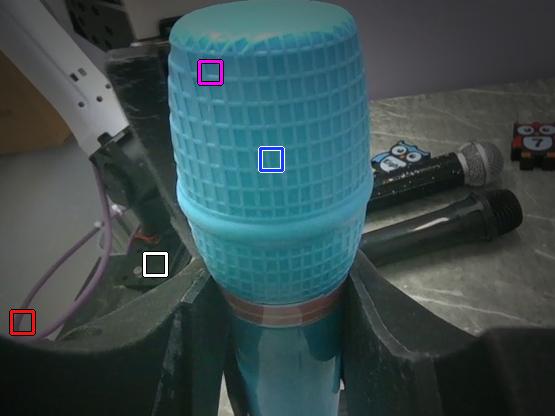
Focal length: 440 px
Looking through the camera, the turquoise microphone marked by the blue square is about 8.2 cm away.
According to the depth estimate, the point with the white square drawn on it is 51.9 cm from the camera.
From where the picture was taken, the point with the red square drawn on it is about 52.0 cm away.
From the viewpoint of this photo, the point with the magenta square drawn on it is 7.6 cm away.
